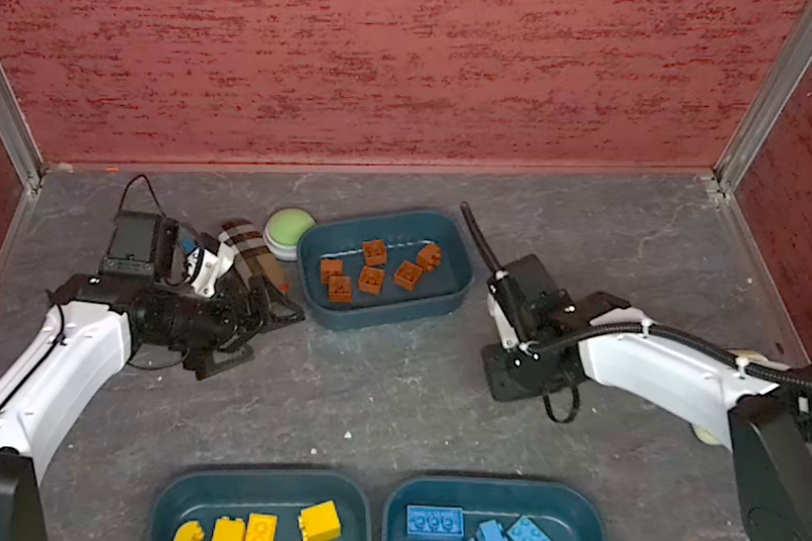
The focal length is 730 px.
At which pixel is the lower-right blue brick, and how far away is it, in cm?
(527, 532), 85.2 cm
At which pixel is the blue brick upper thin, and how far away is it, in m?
(439, 520), 0.849 m
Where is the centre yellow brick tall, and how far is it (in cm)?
(262, 528), 85.3 cm
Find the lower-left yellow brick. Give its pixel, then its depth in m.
(228, 539), 0.825 m
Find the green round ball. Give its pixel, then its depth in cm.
(281, 232), 112.5 cm
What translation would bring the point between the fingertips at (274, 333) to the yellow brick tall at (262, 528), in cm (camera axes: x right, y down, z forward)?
-1.4, 22.7, -0.4
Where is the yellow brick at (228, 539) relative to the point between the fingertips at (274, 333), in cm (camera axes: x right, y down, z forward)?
-4.9, 22.8, -3.3
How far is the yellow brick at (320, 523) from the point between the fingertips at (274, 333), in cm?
22.3
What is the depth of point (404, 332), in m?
1.039
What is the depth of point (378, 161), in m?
1.280
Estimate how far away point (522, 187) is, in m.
1.236
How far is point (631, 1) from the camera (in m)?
1.038
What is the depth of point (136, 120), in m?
1.212
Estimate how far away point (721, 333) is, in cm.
105.3
